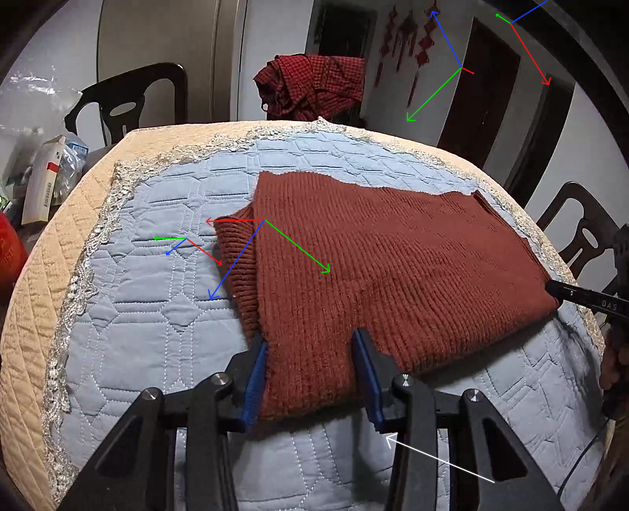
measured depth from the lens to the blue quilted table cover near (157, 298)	5 in
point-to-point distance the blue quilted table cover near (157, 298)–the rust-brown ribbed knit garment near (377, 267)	6 in
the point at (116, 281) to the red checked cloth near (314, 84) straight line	40 in
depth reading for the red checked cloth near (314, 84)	31 in
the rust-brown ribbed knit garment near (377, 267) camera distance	6 in
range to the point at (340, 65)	29 in
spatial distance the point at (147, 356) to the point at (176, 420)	3 in
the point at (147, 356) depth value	4 in
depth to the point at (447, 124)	69 in
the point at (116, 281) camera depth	5 in
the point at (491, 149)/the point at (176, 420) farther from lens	the point at (491, 149)
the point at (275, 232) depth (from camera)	6 in
